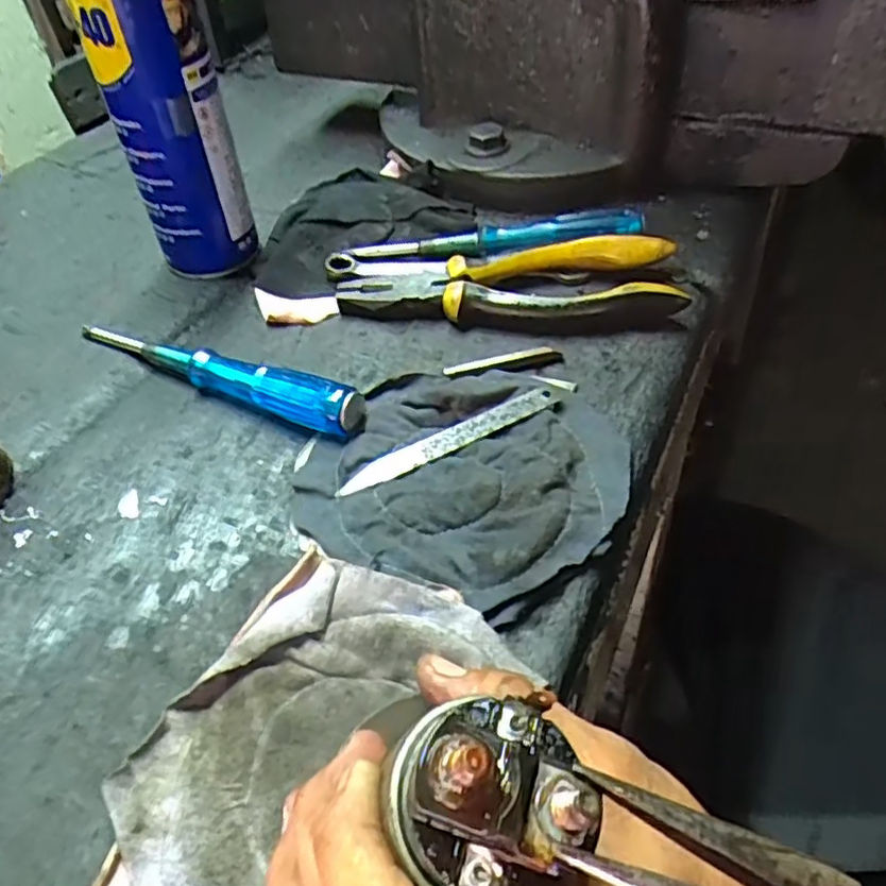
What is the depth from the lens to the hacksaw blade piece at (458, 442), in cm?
35.1
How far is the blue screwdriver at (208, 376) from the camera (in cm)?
38.9
